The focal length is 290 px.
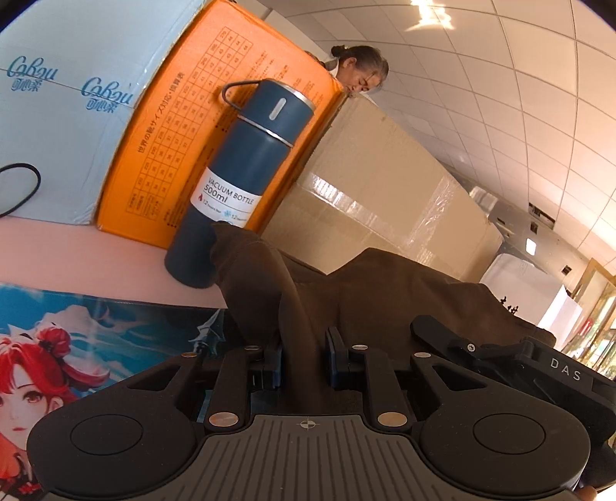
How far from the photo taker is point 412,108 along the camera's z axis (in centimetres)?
372.5

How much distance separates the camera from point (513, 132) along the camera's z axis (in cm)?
238.8

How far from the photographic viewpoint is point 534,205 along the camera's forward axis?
3493 mm

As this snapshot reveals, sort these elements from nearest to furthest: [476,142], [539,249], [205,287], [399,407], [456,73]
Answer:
[399,407] < [205,287] < [456,73] < [476,142] < [539,249]

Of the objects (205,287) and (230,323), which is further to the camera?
(205,287)

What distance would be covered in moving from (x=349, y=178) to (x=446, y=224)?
188 millimetres

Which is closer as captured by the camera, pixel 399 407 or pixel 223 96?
pixel 399 407

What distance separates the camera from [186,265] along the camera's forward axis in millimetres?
277

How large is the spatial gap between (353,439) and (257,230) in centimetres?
32.4

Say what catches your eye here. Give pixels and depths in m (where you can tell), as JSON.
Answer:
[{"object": "desk", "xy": [115, 251], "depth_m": 0.249}, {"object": "person", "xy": [358, 73]}, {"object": "brown garment", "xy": [385, 301]}]

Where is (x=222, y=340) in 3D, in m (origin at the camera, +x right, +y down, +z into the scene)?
(-0.077, 0.066, 0.242)

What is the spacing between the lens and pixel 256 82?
0.234m

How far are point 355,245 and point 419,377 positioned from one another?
1.021 feet

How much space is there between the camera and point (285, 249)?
1.195 ft

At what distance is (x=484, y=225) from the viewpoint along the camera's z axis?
0.443 meters

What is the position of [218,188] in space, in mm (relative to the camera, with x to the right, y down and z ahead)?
(-84, -71, 250)

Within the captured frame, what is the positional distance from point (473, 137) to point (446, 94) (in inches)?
34.22

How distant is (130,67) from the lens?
0.585 ft
